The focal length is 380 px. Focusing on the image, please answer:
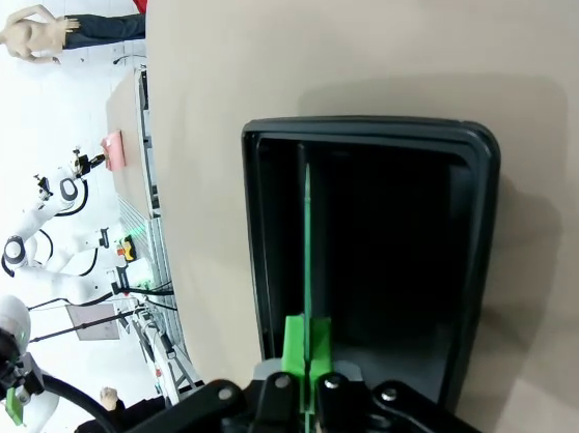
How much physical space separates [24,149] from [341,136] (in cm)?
304.5

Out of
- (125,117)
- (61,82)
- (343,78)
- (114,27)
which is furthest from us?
(61,82)

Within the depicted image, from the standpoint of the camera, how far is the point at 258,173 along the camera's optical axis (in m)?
0.20

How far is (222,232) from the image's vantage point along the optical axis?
1.077ft

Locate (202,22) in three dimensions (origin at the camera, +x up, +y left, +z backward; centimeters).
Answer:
(17.3, 7.7, -29.1)

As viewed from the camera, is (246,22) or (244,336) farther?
(244,336)

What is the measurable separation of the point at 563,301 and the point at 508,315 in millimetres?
24

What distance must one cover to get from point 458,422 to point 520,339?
5.3 cm

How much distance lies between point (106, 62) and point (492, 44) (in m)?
3.29

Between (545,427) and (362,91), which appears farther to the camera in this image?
(362,91)

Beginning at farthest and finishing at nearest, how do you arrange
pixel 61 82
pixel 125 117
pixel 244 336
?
pixel 61 82, pixel 125 117, pixel 244 336

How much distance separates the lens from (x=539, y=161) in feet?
0.32

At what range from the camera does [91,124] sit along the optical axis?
2.65m

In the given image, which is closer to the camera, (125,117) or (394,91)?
(394,91)

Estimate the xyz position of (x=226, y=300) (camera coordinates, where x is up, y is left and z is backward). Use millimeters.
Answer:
(-83, 63, -357)

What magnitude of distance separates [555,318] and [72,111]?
10.409ft

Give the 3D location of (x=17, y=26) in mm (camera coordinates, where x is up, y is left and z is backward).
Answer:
(1363, 1910, -1834)

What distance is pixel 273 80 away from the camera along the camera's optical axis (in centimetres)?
21.6

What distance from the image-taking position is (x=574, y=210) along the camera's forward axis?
0.296 ft

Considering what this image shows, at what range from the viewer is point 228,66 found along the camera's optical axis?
26.3 centimetres

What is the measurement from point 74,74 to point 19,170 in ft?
2.90

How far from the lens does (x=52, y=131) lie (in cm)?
244.1

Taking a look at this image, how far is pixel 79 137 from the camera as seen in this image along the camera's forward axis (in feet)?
8.49
